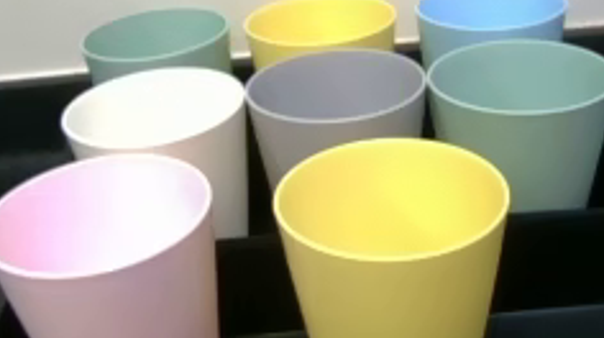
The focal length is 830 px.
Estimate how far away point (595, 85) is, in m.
0.389
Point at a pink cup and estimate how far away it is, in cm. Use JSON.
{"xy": [93, 236], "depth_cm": 32.6}
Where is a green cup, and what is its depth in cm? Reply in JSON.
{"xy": [520, 88], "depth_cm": 41.1}
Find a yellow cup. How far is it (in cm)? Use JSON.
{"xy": [390, 203], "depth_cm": 33.4}
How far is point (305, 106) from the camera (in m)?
0.401
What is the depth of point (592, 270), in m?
0.365
